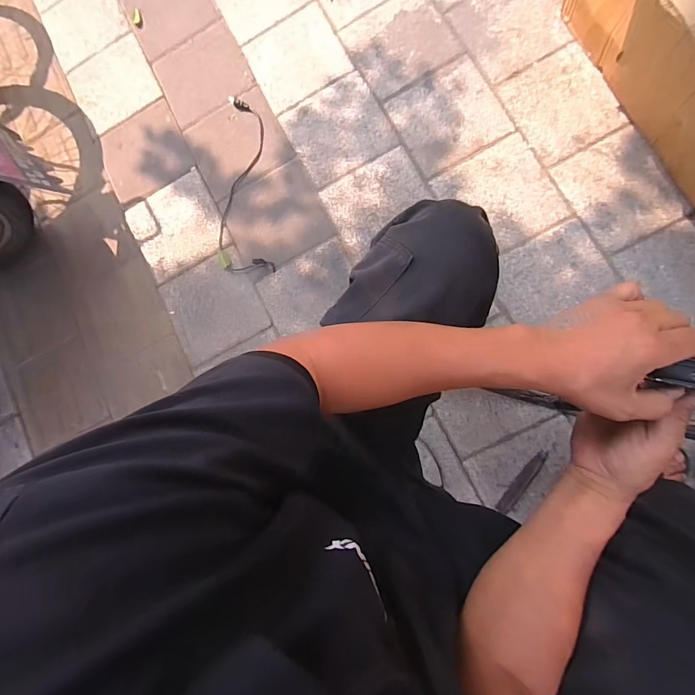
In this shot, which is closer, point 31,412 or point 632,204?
point 632,204

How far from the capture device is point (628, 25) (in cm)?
78.2

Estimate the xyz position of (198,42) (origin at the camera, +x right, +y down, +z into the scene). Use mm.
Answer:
(-415, -849, 1112)

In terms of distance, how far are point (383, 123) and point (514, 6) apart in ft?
1.345

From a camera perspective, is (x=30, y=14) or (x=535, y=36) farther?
(x=30, y=14)

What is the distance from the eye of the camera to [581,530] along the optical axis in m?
0.416

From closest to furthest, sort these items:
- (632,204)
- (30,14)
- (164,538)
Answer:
(164,538) → (632,204) → (30,14)

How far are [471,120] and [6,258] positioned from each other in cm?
130.8

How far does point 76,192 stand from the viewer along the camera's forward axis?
1121mm

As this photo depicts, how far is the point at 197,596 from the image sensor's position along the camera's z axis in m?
0.157

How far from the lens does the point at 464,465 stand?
34.98 inches

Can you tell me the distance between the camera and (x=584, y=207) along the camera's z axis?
90.3 centimetres

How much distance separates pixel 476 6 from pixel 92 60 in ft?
3.534

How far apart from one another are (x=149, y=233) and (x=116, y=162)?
0.783 ft

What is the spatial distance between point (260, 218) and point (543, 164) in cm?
69.5

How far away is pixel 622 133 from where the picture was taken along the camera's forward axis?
2.929 ft

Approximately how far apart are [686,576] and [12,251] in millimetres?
1572

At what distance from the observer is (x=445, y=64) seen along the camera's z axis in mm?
991

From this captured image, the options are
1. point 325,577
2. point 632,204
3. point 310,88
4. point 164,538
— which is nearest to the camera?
point 164,538

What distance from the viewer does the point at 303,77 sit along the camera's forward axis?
1.055 metres

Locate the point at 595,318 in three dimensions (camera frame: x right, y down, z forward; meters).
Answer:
(0.226, -0.027, 0.364)

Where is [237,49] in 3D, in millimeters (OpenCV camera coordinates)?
(-299, -812, 1089)

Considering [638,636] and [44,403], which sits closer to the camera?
[638,636]
